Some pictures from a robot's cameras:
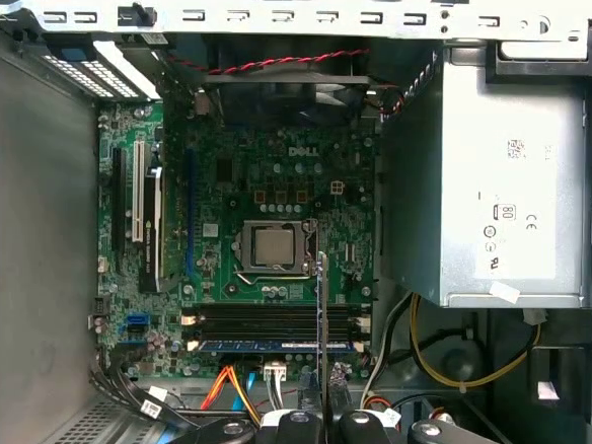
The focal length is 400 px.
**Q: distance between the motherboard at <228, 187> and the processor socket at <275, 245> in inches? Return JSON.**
{"answer_in": 2.6}

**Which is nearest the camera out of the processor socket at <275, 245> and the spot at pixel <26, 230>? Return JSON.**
{"answer": "spot at pixel <26, 230>"}

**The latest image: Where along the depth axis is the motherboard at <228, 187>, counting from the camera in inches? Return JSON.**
{"answer_in": 14.0}

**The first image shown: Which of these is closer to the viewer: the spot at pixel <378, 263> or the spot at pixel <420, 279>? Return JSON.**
{"answer": "spot at pixel <420, 279>"}

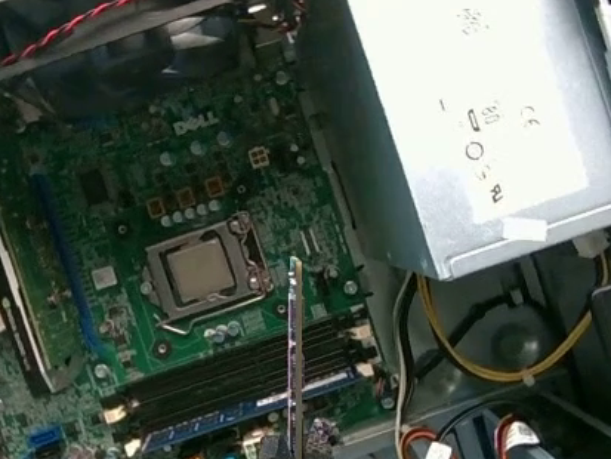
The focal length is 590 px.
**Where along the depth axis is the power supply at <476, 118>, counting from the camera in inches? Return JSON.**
{"answer_in": 8.5}

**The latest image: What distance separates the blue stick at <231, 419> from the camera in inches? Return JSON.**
{"answer_in": 12.6}

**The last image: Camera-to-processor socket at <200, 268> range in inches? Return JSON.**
{"answer_in": 13.4}

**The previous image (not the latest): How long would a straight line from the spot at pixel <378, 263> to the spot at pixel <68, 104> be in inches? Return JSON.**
{"answer_in": 11.4}

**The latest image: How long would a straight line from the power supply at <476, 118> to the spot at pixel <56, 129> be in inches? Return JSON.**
{"answer_in": 9.6}

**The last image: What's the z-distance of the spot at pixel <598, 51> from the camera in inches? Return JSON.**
{"answer_in": 8.5}

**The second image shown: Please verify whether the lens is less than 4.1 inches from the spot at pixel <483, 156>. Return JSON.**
{"answer": false}

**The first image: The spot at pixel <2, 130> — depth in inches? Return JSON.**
{"answer_in": 9.7}

